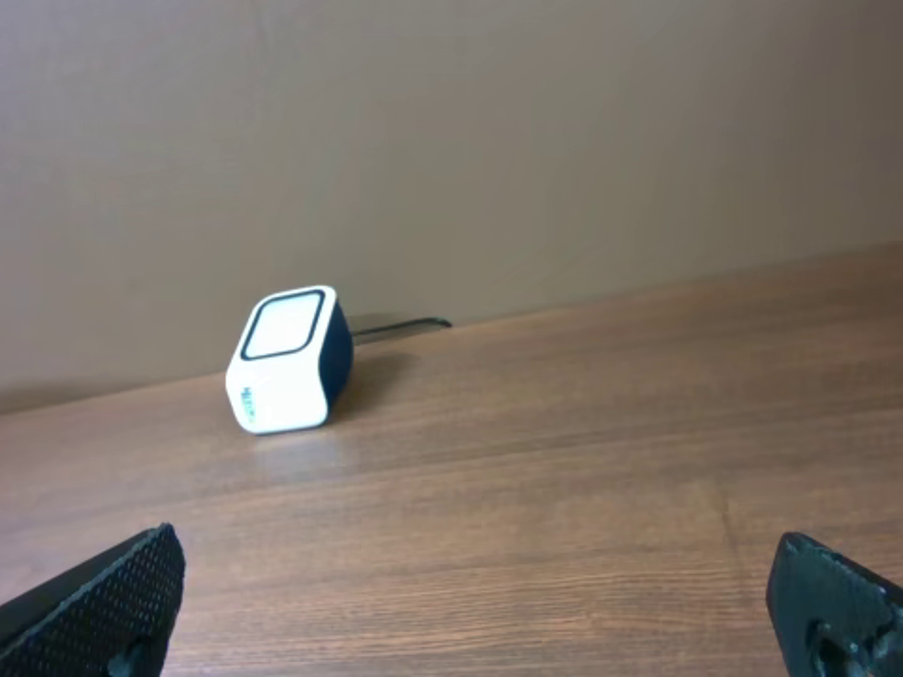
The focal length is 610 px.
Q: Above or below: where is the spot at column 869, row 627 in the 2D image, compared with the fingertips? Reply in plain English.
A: In the 2D image, the spot at column 869, row 627 is below the fingertips.
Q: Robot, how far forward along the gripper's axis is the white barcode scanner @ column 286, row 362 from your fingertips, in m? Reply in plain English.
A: 0.385 m from the fingertips.
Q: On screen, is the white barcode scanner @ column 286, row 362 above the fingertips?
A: Yes.
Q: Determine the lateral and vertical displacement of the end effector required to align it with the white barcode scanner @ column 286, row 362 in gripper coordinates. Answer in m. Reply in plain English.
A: It's 0.162 m to the left and 0.162 m down.
